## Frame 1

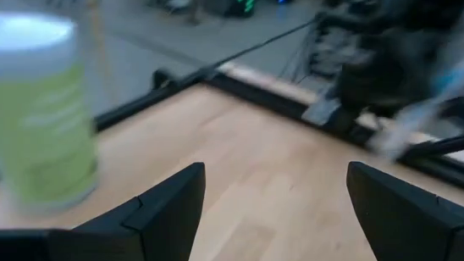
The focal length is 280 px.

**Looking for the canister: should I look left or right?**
left

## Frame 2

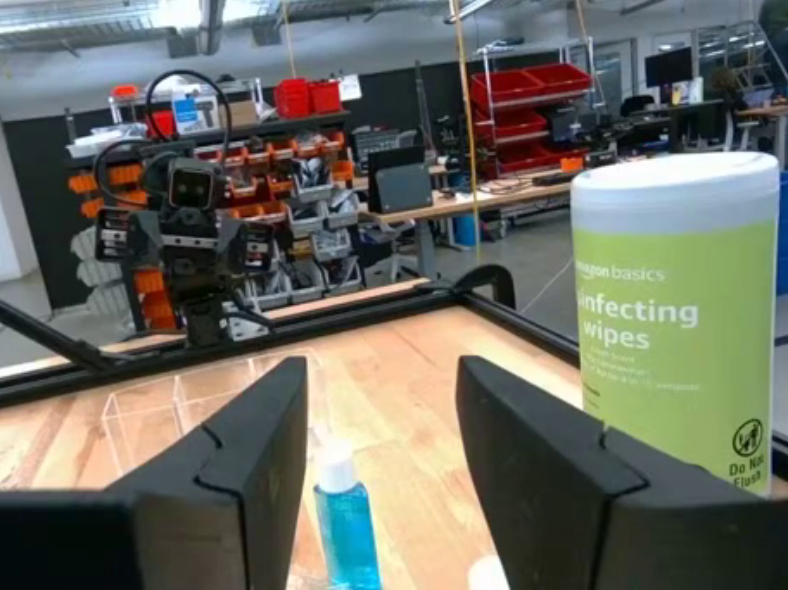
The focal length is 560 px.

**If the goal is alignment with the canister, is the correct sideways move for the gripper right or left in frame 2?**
right

